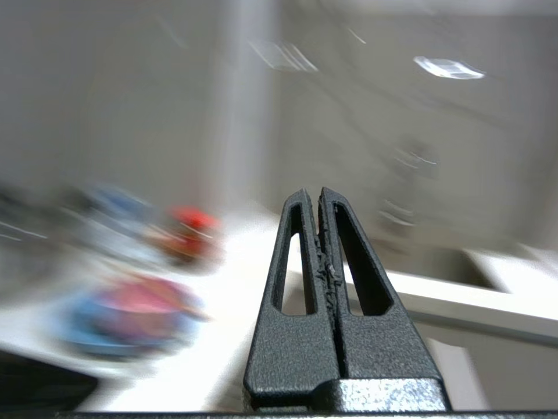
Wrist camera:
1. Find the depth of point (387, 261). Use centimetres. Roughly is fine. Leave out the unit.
135
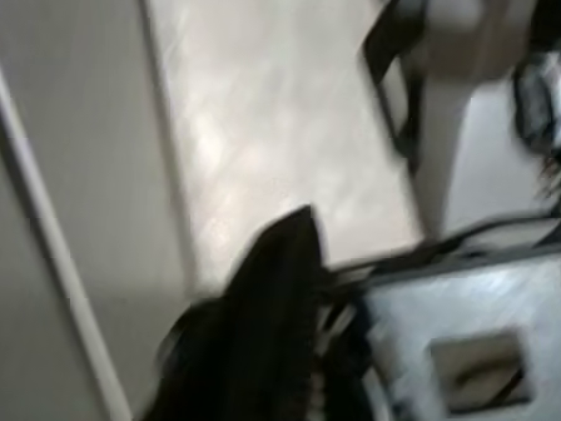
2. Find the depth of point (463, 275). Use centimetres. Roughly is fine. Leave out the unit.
41
